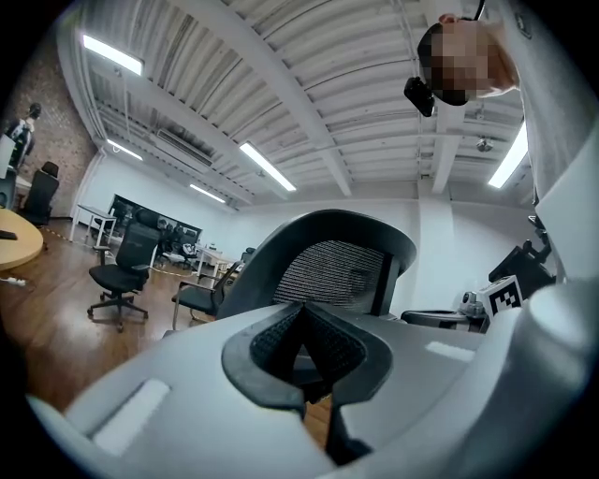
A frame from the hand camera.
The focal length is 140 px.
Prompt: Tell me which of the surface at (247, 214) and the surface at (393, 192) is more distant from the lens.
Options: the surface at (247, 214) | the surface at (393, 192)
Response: the surface at (247, 214)

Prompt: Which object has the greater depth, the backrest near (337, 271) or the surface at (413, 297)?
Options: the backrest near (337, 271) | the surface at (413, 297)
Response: the surface at (413, 297)

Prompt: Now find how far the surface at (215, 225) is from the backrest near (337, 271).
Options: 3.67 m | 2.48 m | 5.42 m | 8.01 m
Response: 5.42 m

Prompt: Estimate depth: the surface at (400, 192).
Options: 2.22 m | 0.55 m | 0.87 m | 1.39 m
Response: 2.22 m

